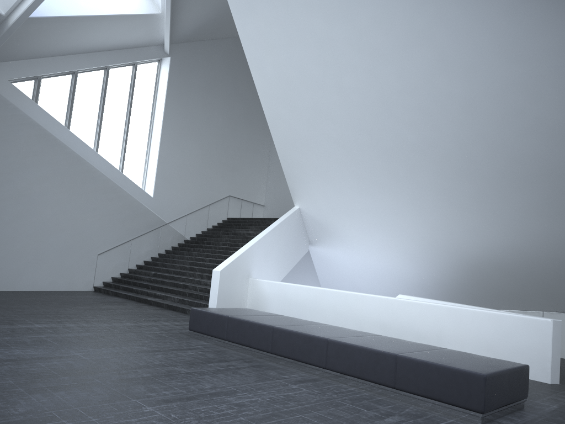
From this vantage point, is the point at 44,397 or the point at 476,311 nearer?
the point at 44,397

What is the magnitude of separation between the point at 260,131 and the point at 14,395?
22.5m

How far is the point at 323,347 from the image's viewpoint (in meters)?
7.19

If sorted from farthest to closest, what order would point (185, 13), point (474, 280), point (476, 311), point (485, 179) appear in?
point (185, 13), point (474, 280), point (485, 179), point (476, 311)

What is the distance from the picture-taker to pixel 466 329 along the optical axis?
954cm

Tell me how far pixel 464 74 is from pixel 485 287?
668cm

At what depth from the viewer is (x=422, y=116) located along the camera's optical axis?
10.7 metres

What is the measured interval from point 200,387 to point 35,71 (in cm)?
1286

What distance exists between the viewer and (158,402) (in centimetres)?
522

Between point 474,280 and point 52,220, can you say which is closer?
point 474,280

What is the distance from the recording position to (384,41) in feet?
32.7

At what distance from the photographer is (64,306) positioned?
12196mm

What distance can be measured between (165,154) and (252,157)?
669 centimetres

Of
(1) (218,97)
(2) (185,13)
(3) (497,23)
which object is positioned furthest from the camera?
(1) (218,97)

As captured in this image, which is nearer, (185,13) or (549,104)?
(549,104)

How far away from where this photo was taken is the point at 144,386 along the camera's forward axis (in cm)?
575

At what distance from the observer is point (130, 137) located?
63.0 feet

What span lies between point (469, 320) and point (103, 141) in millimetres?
14158

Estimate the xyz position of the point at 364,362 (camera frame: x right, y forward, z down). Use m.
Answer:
(1.12, 6.66, 2.05)

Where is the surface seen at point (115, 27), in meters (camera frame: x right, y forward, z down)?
(-5.50, 16.07, -6.04)

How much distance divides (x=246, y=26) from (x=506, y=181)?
292 inches

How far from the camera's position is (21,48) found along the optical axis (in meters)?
14.0

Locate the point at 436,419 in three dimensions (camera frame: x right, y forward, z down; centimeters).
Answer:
(176, 560, 237)
